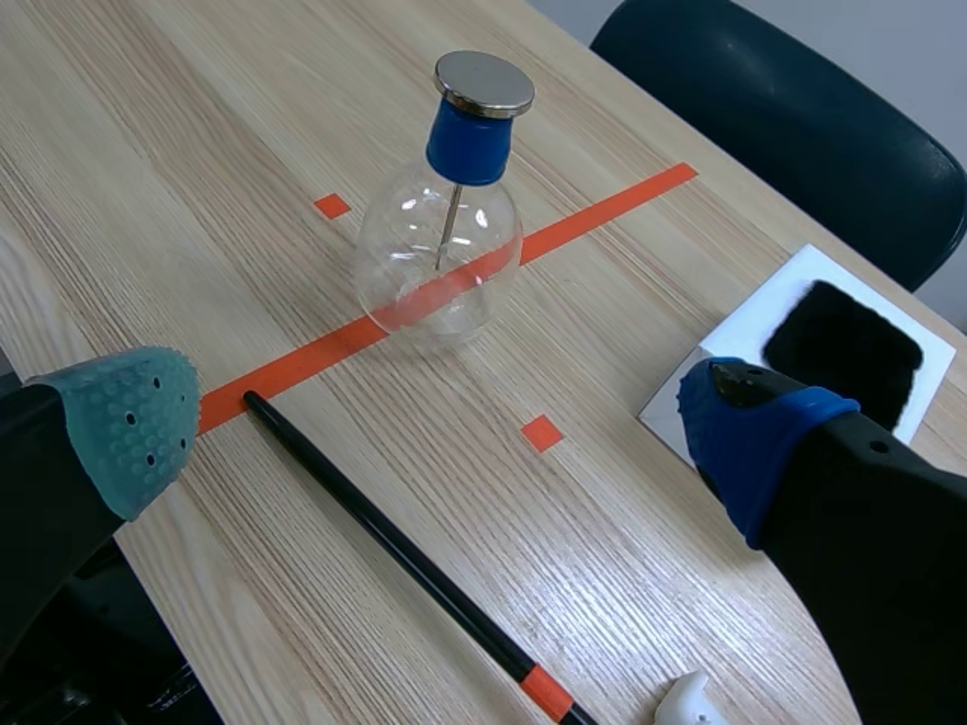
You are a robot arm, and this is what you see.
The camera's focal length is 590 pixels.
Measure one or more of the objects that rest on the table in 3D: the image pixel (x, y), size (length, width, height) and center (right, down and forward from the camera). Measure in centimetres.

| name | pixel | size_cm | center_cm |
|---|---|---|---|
| clear glass flask | [438, 245] | [7.1, 7.1, 15.4] | [-2.1, -7.0, 31.6] |

